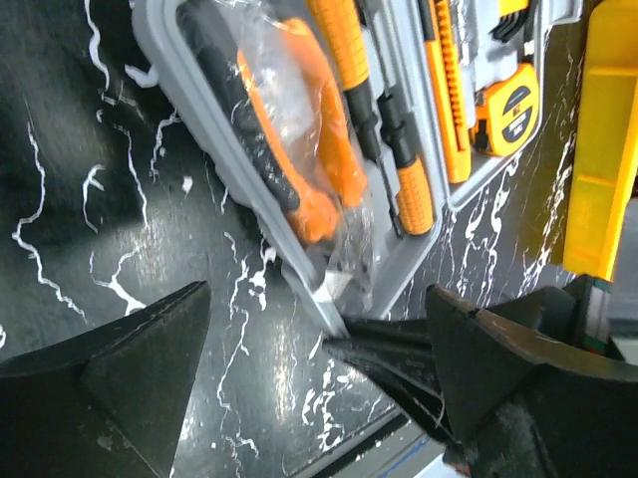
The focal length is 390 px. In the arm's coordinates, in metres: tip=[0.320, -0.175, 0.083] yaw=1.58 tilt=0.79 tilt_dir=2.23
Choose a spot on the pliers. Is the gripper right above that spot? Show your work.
Pliers: pixel (340, 159)
Spot straight below the gripper: (228, 233)
Gap right in the image ~ 0.035 m
Gap up in the image ~ 0.042 m
Image right, in the arm's axes = (cos(yaw), sin(yaw)) = (cos(1.58), sin(1.58)) = (-0.009, 1.000)
Image up, in the arm's axes = (-sin(yaw), cos(yaw)) = (-1.000, -0.009)
Move = gap right * image right + gap up * image up = 0.035 * (-0.009, 1.000) + 0.042 * (-1.000, -0.009) = (-0.042, 0.035) m
New position = tip + move = (0.320, -0.175) + (-0.042, 0.035) = (0.278, -0.140) m
Distance to move = sqrt((-0.042)**2 + 0.035**2) = 0.055 m
Lined up (within 0.02 m)? 0.055 >= 0.02, so no
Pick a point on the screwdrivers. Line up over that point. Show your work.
Screwdrivers: pixel (414, 194)
Spot straight below the gripper: (228, 233)
Gap right in the image ~ 0.105 m
Gap up in the image ~ 0.010 m
Image right, in the arm's axes = (cos(yaw), sin(yaw)) = (cos(1.58), sin(1.58)) = (-0.009, 1.000)
Image up, in the arm's axes = (-sin(yaw), cos(yaw)) = (-1.000, -0.009)
Move = gap right * image right + gap up * image up = 0.105 * (-0.009, 1.000) + 0.010 * (-1.000, -0.009) = (-0.011, 0.105) m
New position = tip + move = (0.320, -0.175) + (-0.011, 0.105) = (0.309, -0.070) m
Distance to move = sqrt((-0.011)**2 + 0.105**2) = 0.106 m
Already lined up (within 0.02 m)? 0.106 >= 0.02, so no
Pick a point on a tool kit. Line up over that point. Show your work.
Tool kit: pixel (429, 240)
Spot straight below the gripper: (228, 233)
Gap right in the image ~ 0.129 m
Gap up in the image ~ -0.026 m
Image right, in the arm's axes = (cos(yaw), sin(yaw)) = (cos(1.58), sin(1.58)) = (-0.009, 1.000)
Image up, in the arm's axes = (-sin(yaw), cos(yaw)) = (-1.000, -0.009)
Move = gap right * image right + gap up * image up = 0.129 * (-0.009, 1.000) + (-0.026) * (-1.000, -0.009) = (0.025, 0.129) m
New position = tip + move = (0.320, -0.175) + (0.025, 0.129) = (0.345, -0.046) m
Distance to move = sqrt(0.025**2 + 0.129**2) = 0.131 m
Already lined up (within 0.02 m)? 0.131 >= 0.02, so no
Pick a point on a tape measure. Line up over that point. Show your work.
Tape measure: pixel (509, 111)
Spot straight below the gripper: (228, 233)
Gap right in the image ~ 0.200 m
Gap up in the image ~ 0.054 m
Image right, in the arm's axes = (cos(yaw), sin(yaw)) = (cos(1.58), sin(1.58)) = (-0.009, 1.000)
Image up, in the arm's axes = (-sin(yaw), cos(yaw)) = (-1.000, -0.009)
Move = gap right * image right + gap up * image up = 0.200 * (-0.009, 1.000) + 0.054 * (-1.000, -0.009) = (-0.056, 0.200) m
New position = tip + move = (0.320, -0.175) + (-0.056, 0.200) = (0.264, 0.025) m
Distance to move = sqrt((-0.056)**2 + 0.200**2) = 0.208 m
Already lined up (within 0.02 m)? 0.208 >= 0.02, so no
